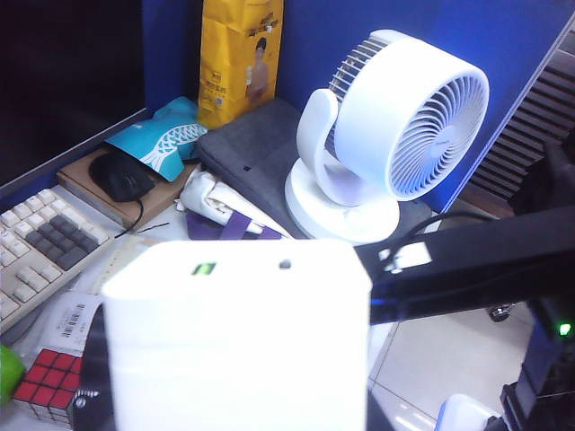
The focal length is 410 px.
The camera depth at the point at column 471, row 229 is 27.9 centimeters.
Comparing the point at column 322, row 237 with the point at column 544, row 180, the nearer to the camera is the point at column 322, row 237.
The distance from the camera to the point at column 228, row 73 is 75.2 centimeters.
The point at column 13, row 30 is at a depth of 38.1 centimeters.
The distance from the camera to the point at column 471, row 116 is 55.7 centimeters.
